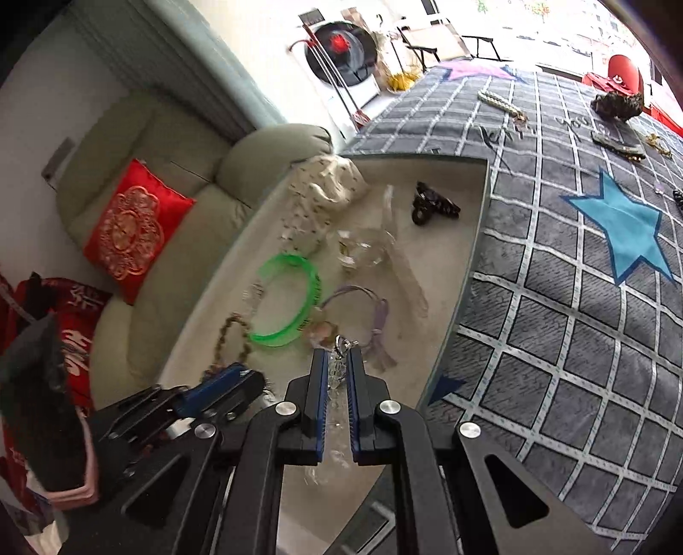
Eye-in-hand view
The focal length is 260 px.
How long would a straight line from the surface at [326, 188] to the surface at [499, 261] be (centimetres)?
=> The surface at [326, 188] and the surface at [499, 261] sit about 13.7 cm from each other.
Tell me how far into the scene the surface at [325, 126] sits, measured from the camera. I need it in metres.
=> The surface at [325, 126] is at a depth of 1.043 m.
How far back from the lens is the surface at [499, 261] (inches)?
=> Relative to the camera, the surface at [499, 261] sits at a depth of 5.9 in.
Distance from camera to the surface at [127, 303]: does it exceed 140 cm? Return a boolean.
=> false
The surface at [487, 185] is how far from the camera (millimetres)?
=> Along the camera's viewing axis, the surface at [487, 185] is 145 mm out.
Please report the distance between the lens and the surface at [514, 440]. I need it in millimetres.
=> Measured from the camera, the surface at [514, 440] is 100 mm away.
